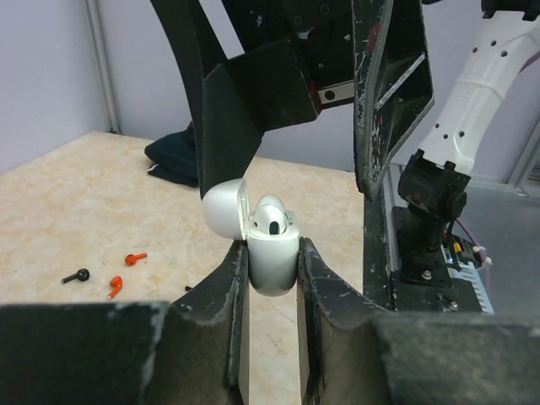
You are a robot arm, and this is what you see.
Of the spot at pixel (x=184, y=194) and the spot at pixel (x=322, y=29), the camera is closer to the spot at pixel (x=322, y=29).
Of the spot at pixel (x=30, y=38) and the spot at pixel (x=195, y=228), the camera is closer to the spot at pixel (x=195, y=228).
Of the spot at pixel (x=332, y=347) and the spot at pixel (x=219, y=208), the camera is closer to the spot at pixel (x=332, y=347).
